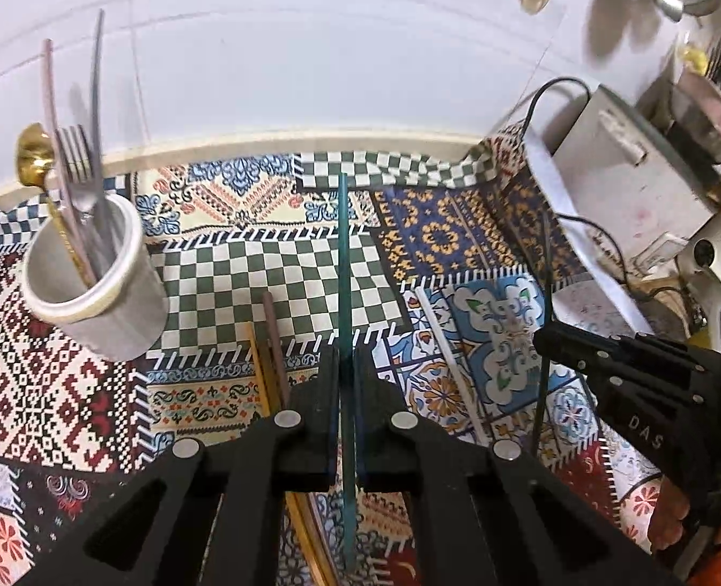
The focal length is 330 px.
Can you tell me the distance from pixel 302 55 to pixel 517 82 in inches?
10.58

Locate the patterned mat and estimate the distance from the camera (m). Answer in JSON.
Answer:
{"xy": [251, 260], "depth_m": 0.264}

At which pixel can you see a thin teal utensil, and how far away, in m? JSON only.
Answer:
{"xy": [344, 270], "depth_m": 0.137}

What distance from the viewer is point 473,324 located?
0.282 meters

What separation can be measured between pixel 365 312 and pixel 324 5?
0.266 metres

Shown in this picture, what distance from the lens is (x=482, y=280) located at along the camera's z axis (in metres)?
0.315

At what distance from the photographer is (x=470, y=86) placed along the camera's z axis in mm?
313

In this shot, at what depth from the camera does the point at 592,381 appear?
0.127 meters

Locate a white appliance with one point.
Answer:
(625, 178)

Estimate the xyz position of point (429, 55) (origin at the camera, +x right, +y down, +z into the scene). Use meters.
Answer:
(0.073, -0.239, 0.266)

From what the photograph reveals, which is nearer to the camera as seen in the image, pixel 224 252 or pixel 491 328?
pixel 224 252

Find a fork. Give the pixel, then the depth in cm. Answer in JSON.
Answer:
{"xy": [74, 163], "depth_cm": 13.4}

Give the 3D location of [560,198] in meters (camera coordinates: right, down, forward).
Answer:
(0.254, -0.115, 0.347)

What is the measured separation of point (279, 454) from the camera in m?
0.071

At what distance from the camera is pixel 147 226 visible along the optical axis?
25.7 cm

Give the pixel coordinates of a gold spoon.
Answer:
(34, 155)

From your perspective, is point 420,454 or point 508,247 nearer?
point 420,454

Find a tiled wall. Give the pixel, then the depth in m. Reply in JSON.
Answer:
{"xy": [293, 45], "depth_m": 0.222}

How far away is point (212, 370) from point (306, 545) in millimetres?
140

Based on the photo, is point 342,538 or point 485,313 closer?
point 342,538

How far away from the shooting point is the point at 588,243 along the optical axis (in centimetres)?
35.3

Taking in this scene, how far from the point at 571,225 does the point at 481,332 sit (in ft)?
0.704

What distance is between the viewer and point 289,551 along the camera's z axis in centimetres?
16.4
